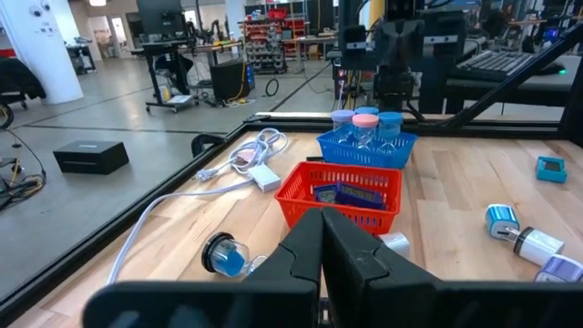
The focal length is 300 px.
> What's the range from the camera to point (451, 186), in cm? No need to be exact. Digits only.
48
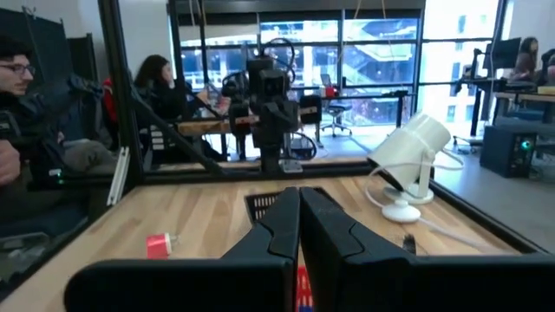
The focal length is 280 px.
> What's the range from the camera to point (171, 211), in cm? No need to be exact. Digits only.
60
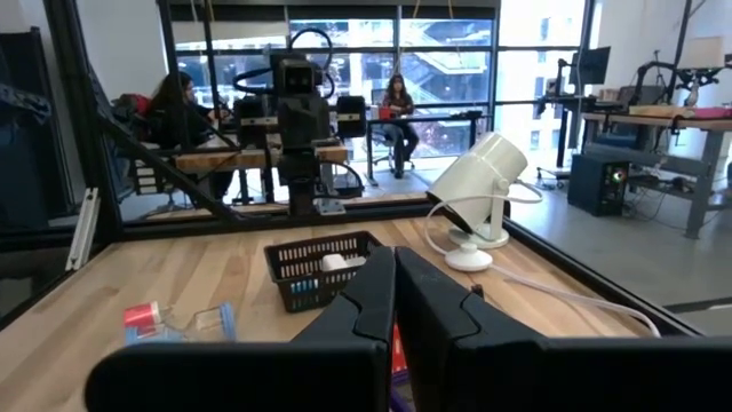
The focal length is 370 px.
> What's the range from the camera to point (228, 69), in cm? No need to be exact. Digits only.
421
